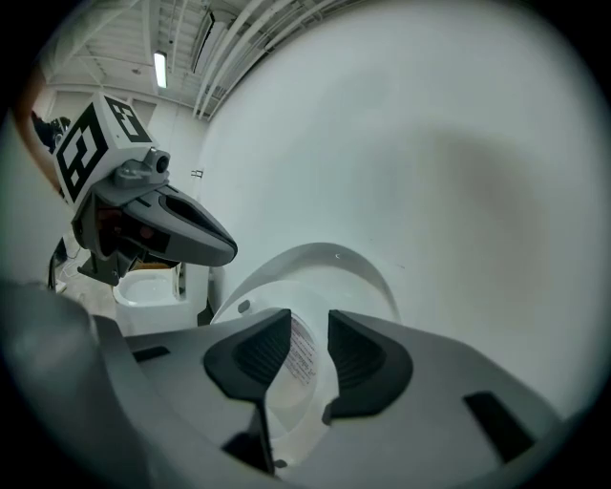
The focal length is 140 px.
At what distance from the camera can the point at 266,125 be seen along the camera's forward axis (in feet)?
1.835

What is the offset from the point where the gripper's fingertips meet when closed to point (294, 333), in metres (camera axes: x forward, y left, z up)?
(0.141, 0.021, -0.126)

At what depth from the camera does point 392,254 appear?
21.6 centimetres

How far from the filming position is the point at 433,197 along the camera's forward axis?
0.181 meters

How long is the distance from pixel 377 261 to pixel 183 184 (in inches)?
176.47

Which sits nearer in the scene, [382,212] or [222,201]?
[382,212]

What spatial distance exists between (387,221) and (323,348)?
0.796ft

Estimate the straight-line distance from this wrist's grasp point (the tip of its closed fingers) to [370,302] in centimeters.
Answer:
13.6

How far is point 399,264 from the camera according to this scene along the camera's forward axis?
207 millimetres

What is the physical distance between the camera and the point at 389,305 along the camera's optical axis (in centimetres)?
17.9

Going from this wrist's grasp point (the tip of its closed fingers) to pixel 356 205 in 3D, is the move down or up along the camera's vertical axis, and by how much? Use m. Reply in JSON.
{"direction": "up", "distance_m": 0.120}

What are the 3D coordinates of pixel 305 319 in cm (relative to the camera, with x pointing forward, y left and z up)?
(24.3, 0.5, -14.4)

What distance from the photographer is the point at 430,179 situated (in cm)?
18.4

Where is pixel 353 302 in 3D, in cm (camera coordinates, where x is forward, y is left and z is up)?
(20.7, -6.9, -9.6)

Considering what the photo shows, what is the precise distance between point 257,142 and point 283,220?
48.7 cm

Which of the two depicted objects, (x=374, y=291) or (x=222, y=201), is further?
(x=222, y=201)

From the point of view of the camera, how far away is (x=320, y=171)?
1.091 feet

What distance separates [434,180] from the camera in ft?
0.588

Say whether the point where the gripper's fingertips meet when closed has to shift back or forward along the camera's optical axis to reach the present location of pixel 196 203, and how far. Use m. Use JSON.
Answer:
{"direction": "forward", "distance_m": 0.035}

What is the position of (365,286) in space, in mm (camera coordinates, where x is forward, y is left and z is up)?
(205, -85, -69)

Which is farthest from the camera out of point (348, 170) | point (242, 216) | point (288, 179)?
point (242, 216)

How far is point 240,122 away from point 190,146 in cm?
376.6

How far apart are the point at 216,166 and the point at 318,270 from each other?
4.733 feet

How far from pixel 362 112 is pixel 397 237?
0.306 metres

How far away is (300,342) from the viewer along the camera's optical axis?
0.236 m

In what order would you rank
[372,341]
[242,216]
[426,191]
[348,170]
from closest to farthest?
[372,341] < [426,191] < [348,170] < [242,216]
